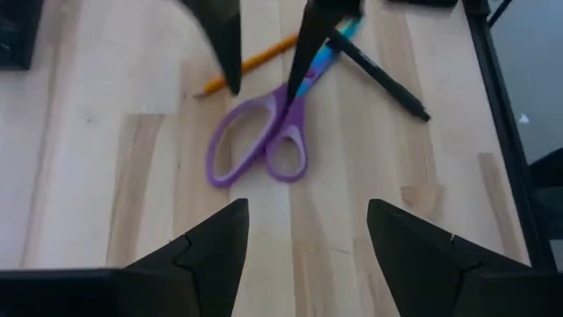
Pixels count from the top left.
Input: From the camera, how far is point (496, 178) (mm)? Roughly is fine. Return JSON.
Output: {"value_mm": 244}
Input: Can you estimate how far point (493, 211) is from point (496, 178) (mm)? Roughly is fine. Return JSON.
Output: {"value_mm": 30}
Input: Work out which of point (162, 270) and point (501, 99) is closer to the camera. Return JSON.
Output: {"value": "point (162, 270)"}
